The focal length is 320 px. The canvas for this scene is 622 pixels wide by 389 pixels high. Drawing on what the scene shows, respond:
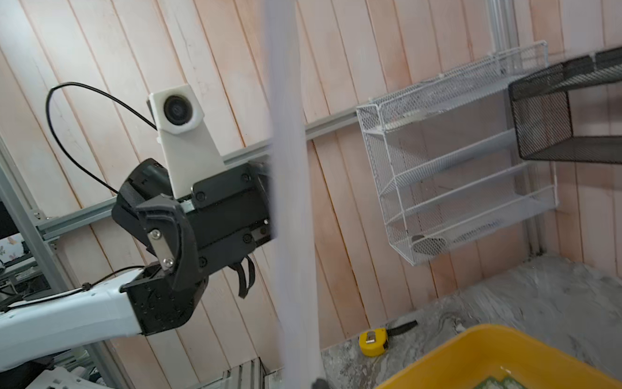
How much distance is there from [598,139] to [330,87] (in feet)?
1.61

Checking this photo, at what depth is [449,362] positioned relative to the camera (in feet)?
1.54

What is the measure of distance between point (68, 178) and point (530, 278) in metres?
0.97

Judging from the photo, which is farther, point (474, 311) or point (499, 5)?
point (499, 5)

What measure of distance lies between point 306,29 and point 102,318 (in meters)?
0.58

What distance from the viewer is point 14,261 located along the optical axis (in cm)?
70.1

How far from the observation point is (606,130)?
55.8 cm

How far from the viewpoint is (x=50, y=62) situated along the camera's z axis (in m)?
0.59

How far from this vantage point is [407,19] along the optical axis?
682mm

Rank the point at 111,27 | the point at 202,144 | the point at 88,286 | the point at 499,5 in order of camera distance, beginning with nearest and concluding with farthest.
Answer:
the point at 202,144
the point at 88,286
the point at 111,27
the point at 499,5

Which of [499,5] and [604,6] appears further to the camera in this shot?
[499,5]

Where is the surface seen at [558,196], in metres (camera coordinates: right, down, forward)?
(0.538, 0.006, 0.683)

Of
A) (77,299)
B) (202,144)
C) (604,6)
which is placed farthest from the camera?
(604,6)

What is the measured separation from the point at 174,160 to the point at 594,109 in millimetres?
697

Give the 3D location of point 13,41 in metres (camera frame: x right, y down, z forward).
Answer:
(-0.529, -0.251, 0.583)

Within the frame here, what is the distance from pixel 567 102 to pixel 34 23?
0.98 metres

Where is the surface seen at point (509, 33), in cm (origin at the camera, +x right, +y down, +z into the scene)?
(41.5, -31.2, 68.2)

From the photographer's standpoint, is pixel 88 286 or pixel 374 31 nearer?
pixel 88 286

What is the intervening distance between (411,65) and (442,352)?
1.740 ft

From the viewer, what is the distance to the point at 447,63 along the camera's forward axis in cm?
70.2

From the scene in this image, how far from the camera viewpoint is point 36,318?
0.31m

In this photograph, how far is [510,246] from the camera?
2.449 feet

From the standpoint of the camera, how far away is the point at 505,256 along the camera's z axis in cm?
74.9
